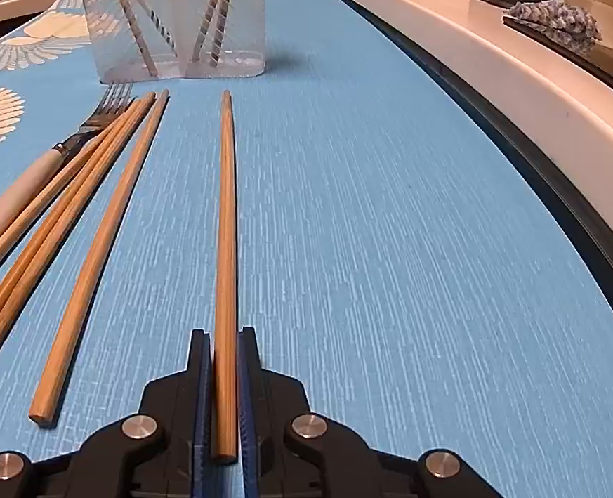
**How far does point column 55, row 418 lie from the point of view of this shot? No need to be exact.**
10 centimetres.

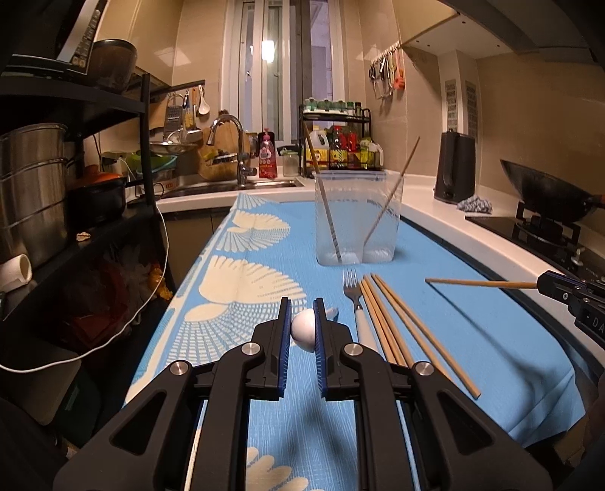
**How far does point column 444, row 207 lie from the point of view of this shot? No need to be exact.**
59 centimetres.

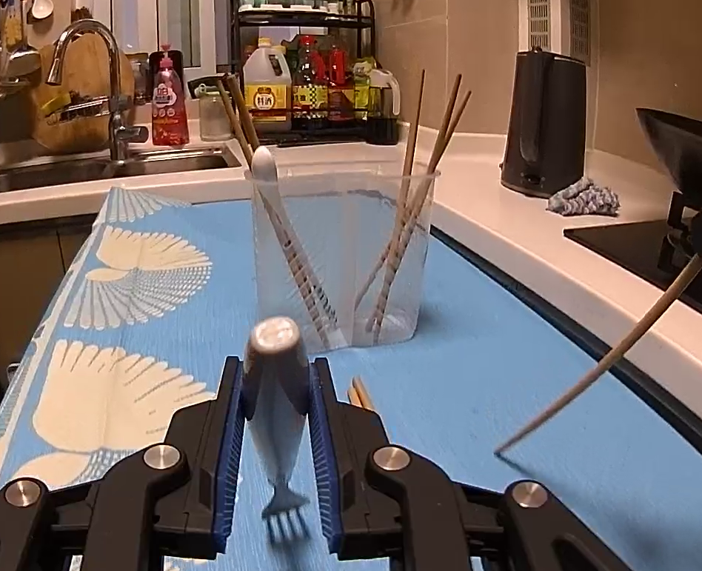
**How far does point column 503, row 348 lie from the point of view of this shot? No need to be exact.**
41 centimetres.

